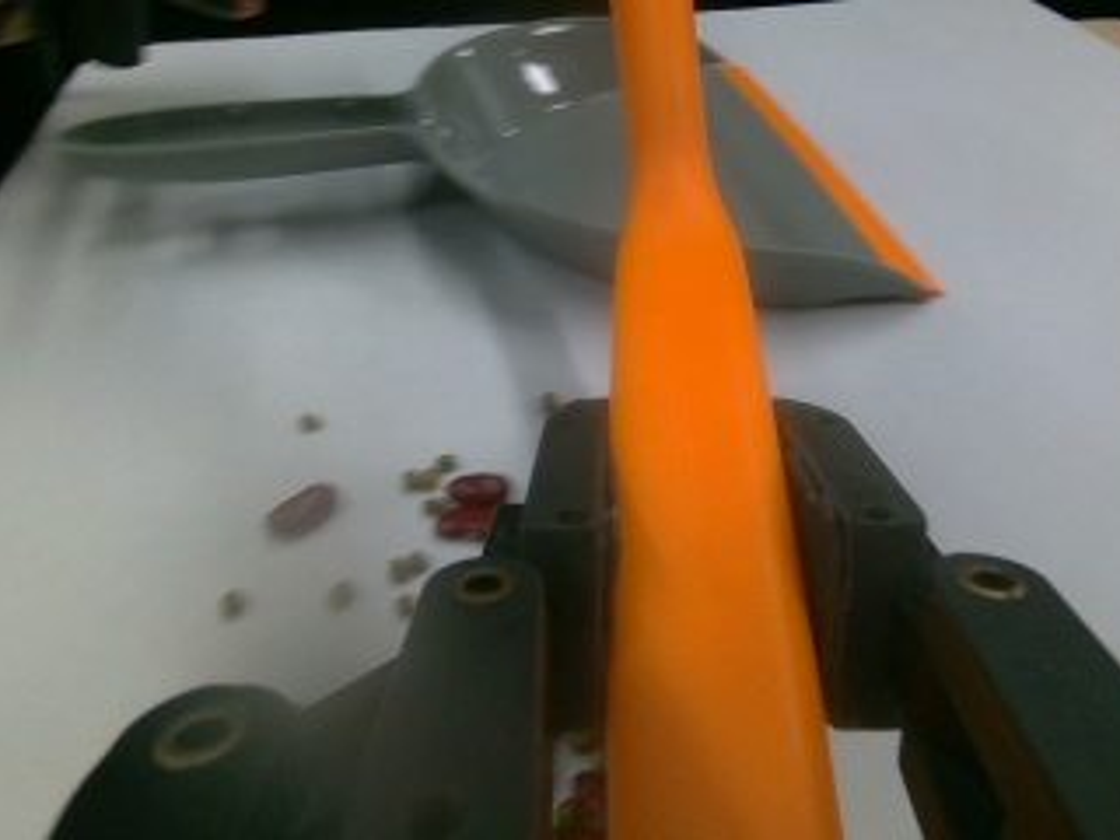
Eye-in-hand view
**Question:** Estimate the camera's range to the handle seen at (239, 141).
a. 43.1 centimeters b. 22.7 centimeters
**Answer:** b. 22.7 centimeters

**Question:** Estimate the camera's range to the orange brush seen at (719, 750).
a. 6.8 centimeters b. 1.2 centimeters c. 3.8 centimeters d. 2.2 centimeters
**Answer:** a. 6.8 centimeters

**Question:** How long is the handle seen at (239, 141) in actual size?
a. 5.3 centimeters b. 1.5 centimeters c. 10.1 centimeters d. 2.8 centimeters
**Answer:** c. 10.1 centimeters

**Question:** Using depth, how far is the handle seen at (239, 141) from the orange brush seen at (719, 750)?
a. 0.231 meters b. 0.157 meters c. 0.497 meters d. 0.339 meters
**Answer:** a. 0.231 meters

